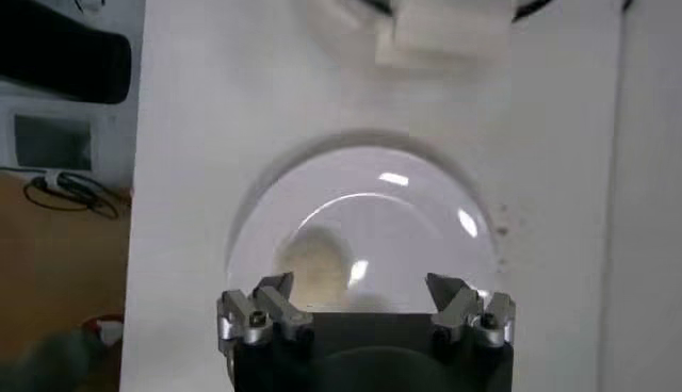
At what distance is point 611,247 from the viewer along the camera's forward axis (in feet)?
1.476

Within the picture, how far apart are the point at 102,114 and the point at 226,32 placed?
0.673m

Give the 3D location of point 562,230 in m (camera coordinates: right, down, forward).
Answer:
(0.275, 0.042, 0.439)

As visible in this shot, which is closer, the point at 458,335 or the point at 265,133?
the point at 458,335

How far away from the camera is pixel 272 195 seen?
15.01 inches

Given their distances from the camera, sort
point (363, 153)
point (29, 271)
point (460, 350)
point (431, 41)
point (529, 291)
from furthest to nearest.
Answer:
point (29, 271)
point (529, 291)
point (363, 153)
point (431, 41)
point (460, 350)

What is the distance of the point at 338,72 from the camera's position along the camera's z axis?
15.81 inches

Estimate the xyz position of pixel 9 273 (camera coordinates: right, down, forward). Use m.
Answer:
(-0.804, 0.181, 0.831)

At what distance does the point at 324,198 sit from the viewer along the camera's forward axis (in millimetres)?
394

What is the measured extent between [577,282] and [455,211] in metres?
0.192

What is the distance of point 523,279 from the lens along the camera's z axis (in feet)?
1.423

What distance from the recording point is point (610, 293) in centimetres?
45.1

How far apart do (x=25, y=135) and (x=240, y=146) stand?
0.812m

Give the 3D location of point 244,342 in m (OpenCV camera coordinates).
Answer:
(-0.041, 0.059, 0.142)

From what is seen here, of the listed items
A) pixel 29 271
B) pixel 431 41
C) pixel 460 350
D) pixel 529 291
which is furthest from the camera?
pixel 29 271

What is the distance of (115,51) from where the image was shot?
0.833 metres

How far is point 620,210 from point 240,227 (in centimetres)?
47.7

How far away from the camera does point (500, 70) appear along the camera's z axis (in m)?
0.425

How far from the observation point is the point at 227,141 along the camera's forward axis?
39.0cm

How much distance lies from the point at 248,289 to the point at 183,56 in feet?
0.881

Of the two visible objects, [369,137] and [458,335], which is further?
[369,137]

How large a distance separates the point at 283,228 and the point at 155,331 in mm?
183

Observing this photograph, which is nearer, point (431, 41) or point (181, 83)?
point (431, 41)
